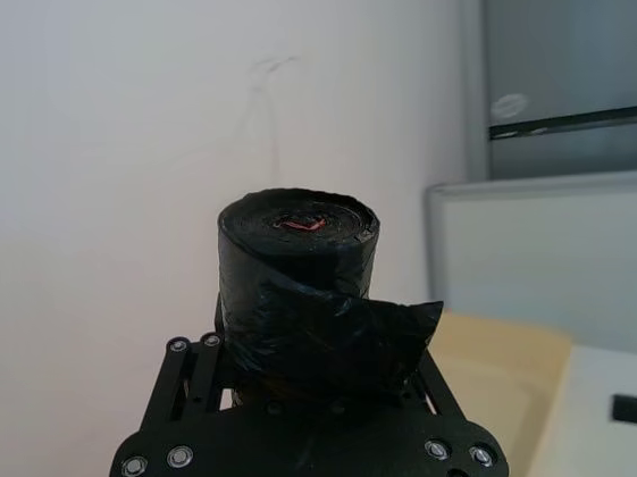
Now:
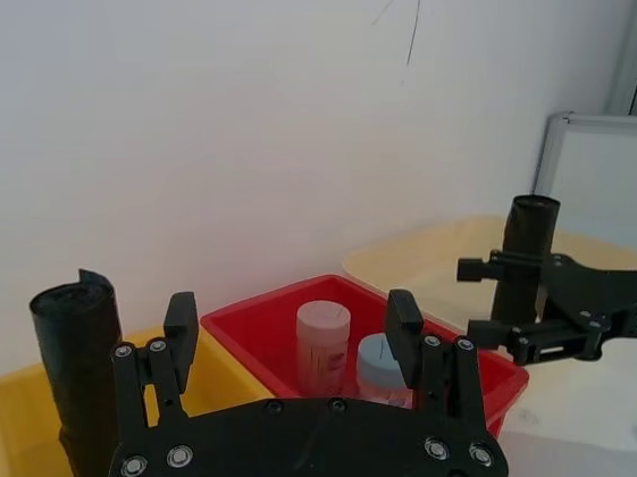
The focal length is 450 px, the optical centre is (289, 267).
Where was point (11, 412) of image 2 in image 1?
out of view
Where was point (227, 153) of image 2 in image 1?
[78, 347]
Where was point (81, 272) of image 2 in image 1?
out of view
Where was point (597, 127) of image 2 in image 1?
[471, 196]
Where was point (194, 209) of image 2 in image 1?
[46, 431]
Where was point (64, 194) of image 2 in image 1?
out of view
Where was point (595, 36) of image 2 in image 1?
[443, 113]
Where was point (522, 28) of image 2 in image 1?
[380, 120]
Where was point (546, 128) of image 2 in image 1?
[426, 203]
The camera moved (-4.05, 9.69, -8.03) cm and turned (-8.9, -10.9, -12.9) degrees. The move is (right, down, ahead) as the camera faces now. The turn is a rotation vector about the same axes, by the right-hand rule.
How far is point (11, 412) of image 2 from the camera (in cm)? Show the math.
Match in image 1: out of view, so can't triangulate
Depth by eye ≈ 34.8 cm
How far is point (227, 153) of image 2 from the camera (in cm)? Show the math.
Match in image 1: (78, 347)
Lens distortion: small
With the camera's turn undone = (78, 347) rotated by (8.9, 10.9, 12.9) degrees = (172, 238)
Disparity in y = 238 - 153 = 85 px
Pixels from centre = 238 - 267 = -29 px
Depth = (focal length × move down - pixels from centre × move ahead) / disparity = (450 × 9.69 - (-29) × (-8.03)) / 85 = (4360.5 - 232.87) / 85 = 4127.63 / 85 = 48.6 cm
